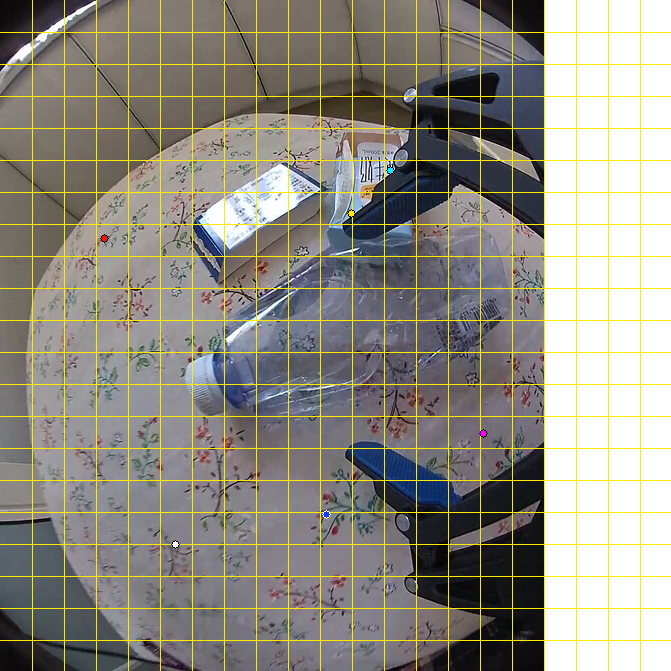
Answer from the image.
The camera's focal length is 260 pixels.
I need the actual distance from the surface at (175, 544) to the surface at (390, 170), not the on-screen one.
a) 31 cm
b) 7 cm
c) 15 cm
a)
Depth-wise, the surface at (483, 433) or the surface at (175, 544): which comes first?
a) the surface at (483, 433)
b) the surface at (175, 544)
a)
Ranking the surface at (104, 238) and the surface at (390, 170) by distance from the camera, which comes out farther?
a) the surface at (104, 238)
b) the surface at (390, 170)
a)
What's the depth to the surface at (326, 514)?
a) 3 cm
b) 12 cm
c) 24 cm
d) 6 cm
b)
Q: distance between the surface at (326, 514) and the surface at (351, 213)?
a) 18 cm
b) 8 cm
a)
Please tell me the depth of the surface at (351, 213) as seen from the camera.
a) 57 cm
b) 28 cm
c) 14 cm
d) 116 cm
c)
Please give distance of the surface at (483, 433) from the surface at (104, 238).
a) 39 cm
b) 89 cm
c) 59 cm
a)
